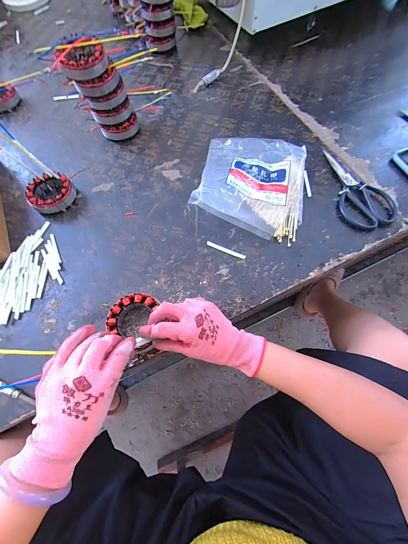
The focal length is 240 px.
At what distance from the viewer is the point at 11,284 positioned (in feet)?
1.285

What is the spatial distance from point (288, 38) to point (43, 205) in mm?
821

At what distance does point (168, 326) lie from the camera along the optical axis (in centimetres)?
29.8

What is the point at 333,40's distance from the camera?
2.287ft

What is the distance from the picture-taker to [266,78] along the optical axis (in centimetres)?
61.5

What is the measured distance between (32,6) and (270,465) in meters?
1.475

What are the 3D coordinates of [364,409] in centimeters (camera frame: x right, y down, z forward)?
(18.0, 15.4, 26.3)

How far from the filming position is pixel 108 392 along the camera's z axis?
243 millimetres

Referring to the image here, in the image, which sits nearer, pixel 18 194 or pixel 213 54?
pixel 18 194

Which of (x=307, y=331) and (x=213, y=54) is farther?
(x=307, y=331)

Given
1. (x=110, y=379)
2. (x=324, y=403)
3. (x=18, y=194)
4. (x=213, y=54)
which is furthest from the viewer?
(x=213, y=54)

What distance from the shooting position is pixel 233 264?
0.411 metres

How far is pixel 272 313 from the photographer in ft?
2.598

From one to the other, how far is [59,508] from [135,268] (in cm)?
32.6

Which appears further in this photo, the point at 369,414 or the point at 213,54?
the point at 213,54

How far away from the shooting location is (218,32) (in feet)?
2.343

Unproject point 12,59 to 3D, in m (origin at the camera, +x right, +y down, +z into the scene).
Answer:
(-0.568, -0.632, 0.699)

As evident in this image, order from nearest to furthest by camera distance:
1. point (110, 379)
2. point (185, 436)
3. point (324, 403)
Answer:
point (110, 379), point (324, 403), point (185, 436)

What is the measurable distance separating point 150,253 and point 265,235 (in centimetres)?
20.7

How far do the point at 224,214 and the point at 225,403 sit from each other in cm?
70.0

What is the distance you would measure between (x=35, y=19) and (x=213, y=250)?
1.047 m

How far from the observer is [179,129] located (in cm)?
55.9

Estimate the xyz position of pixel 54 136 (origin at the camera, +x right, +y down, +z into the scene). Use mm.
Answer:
(-354, -322, 557)
